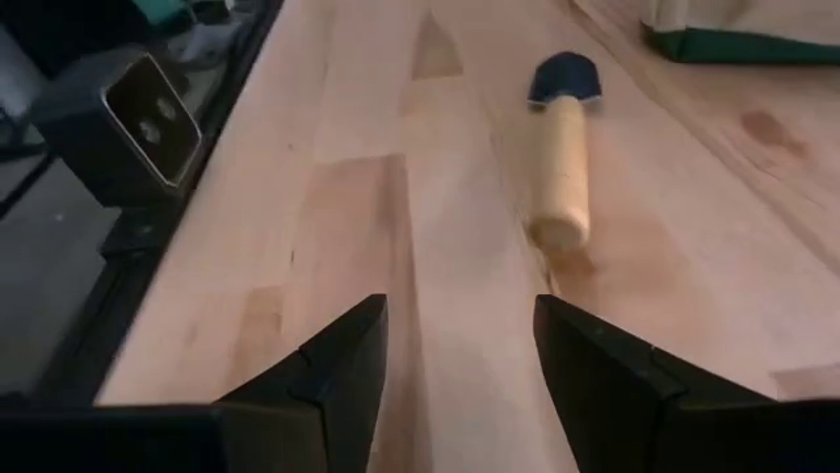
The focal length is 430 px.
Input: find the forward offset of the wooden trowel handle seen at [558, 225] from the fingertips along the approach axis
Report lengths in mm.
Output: 24 millimetres.
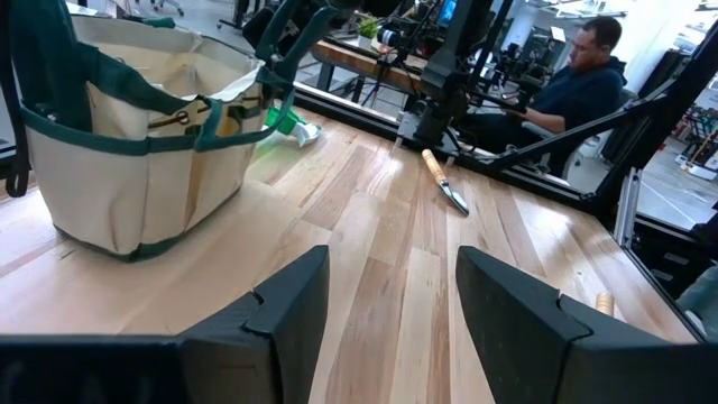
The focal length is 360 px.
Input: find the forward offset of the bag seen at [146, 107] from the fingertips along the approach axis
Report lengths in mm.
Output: 134 millimetres.
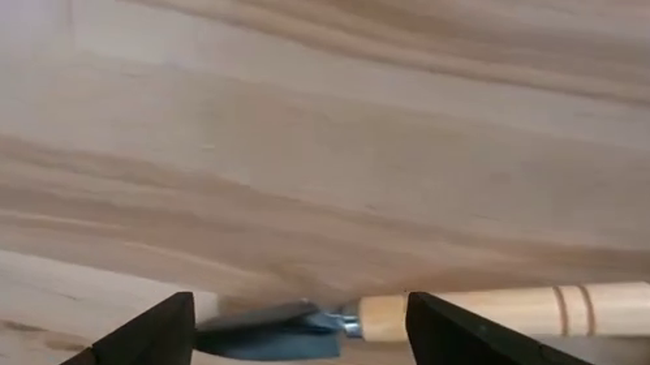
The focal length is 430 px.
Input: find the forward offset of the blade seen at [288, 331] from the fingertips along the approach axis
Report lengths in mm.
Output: 48 millimetres.
